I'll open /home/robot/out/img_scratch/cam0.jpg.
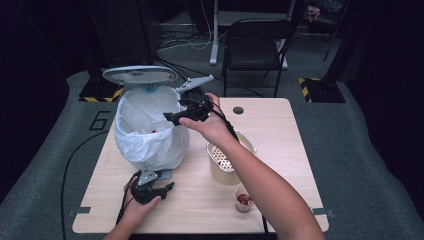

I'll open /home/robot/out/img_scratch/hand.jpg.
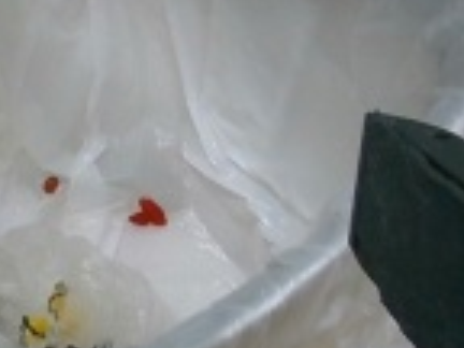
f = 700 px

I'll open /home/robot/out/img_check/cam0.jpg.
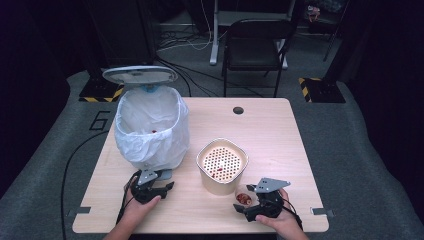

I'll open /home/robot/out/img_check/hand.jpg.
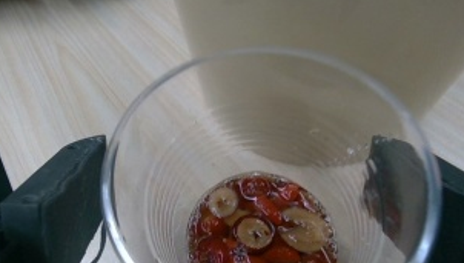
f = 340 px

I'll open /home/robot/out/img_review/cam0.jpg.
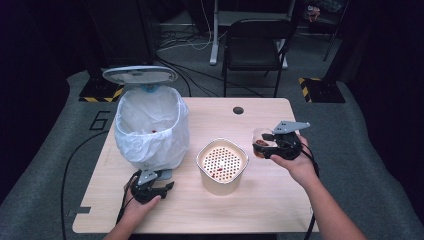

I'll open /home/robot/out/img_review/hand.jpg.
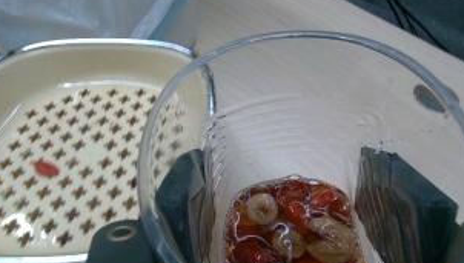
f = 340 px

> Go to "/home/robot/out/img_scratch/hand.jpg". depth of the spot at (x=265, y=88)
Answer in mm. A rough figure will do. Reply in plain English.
About 279 millimetres from the camera.
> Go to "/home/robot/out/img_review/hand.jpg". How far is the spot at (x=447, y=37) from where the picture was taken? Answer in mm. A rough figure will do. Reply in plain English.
1462 millimetres, roughly.
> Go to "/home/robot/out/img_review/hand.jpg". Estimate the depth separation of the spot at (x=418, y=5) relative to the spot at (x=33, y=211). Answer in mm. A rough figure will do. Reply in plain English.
Close to 1451 millimetres.
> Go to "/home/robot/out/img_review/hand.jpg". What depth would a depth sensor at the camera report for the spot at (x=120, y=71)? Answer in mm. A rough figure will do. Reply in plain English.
The depth is 233 millimetres.
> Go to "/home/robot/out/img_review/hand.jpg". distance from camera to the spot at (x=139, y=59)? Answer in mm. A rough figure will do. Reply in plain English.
That's 226 millimetres.
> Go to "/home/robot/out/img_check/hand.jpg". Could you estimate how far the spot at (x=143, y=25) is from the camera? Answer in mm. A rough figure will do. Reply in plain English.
It's about 257 millimetres away.
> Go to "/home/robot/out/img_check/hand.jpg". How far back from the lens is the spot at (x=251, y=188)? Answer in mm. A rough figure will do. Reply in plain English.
109 millimetres.
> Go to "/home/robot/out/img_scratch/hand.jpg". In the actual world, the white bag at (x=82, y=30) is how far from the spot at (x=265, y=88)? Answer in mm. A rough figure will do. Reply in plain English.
~89 millimetres
